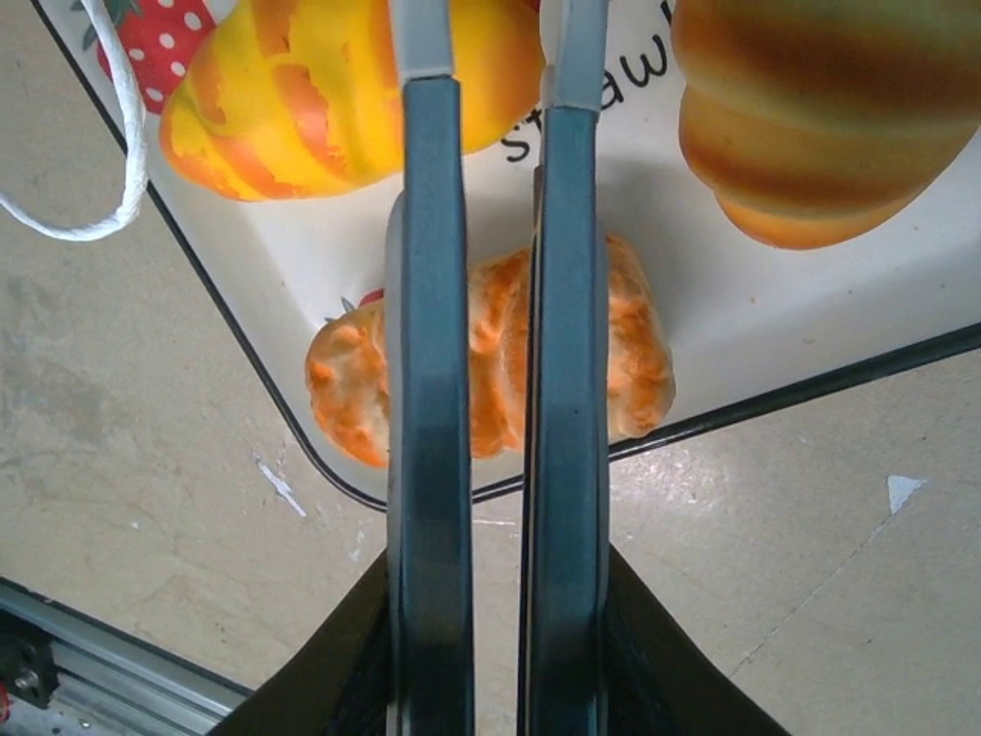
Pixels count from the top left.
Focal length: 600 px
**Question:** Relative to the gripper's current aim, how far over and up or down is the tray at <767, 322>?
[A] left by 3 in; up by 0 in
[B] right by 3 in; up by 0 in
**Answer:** [B]

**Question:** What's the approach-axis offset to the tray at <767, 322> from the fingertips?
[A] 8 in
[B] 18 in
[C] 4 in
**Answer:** [C]

